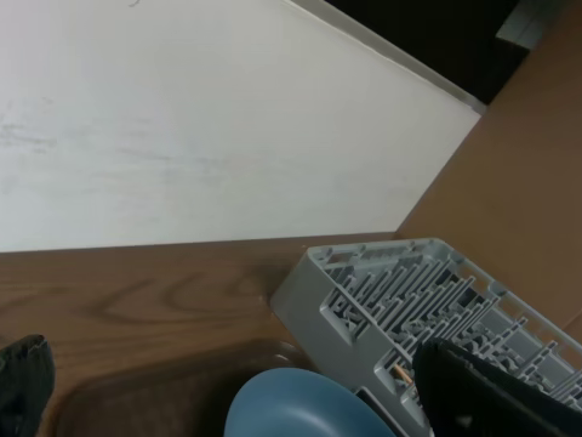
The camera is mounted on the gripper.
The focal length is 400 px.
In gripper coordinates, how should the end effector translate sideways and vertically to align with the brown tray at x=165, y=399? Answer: 6.6 cm to the left, then 25.1 cm down
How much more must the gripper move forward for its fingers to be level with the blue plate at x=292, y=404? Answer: ~21.1 cm
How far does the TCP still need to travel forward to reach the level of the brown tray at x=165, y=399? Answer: ~19.2 cm
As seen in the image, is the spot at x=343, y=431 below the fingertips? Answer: yes
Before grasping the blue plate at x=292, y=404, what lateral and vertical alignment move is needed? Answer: 6.1 cm to the right, then 28.1 cm down
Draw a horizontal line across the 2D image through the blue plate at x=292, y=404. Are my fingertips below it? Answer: no
